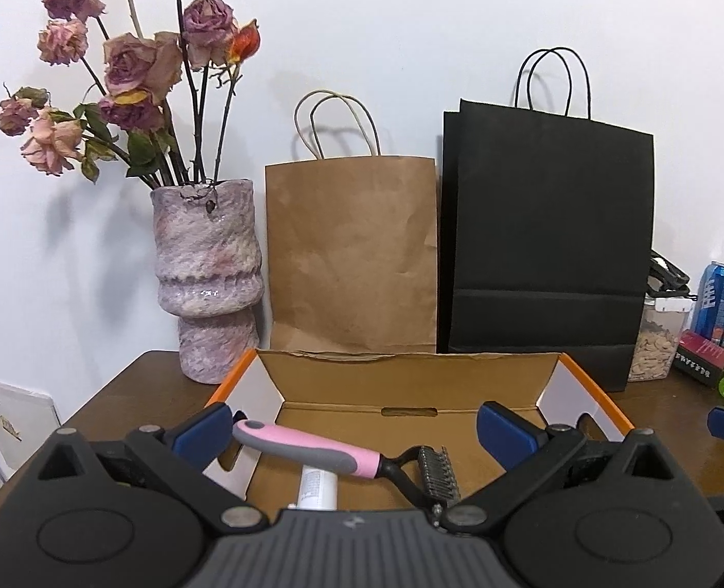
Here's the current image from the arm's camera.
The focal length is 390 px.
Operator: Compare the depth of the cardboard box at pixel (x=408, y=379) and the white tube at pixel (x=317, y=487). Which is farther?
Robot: The cardboard box.
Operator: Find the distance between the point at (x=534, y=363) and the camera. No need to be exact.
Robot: ~37 centimeters.
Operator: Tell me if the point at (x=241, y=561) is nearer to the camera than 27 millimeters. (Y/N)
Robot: N.
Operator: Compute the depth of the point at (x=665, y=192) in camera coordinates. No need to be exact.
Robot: ~45 centimeters.
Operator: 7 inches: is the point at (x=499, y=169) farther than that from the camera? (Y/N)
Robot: Y.
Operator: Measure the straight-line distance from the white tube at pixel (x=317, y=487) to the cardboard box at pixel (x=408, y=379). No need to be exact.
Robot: ~16 centimeters.
